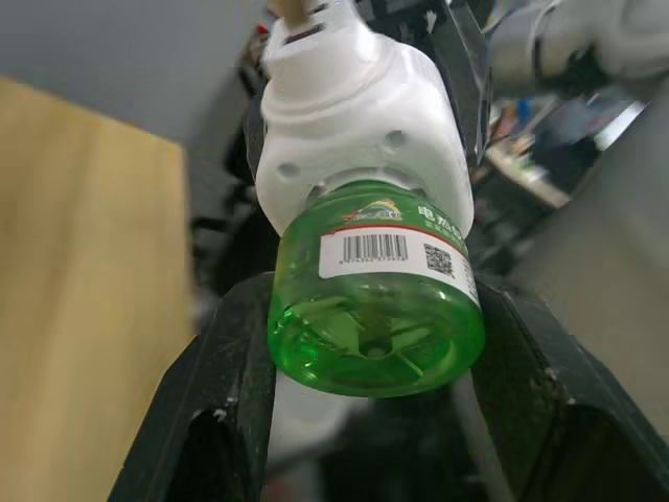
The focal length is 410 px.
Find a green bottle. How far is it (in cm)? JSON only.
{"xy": [374, 315], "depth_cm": 6.9}
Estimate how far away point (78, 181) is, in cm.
40.6
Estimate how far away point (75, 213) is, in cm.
37.6
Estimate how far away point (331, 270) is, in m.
0.07
